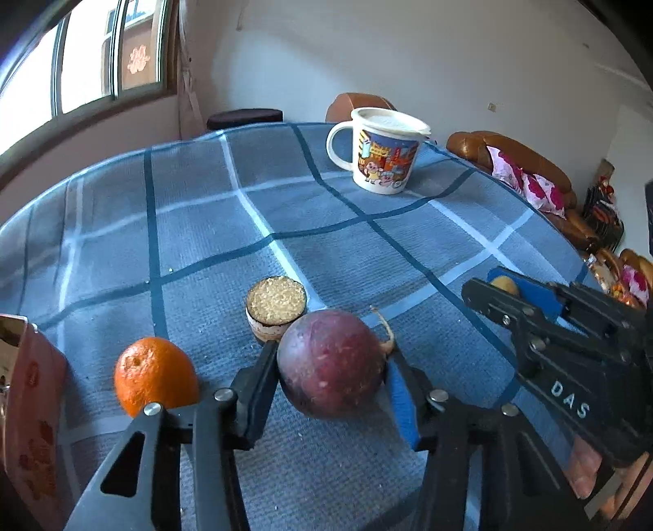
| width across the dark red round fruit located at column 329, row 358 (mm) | 44 |
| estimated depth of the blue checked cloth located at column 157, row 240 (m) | 0.19 |
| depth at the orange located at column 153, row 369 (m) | 0.09 |
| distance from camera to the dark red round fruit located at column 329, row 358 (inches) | 4 |
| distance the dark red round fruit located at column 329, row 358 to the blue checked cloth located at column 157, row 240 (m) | 0.20 |
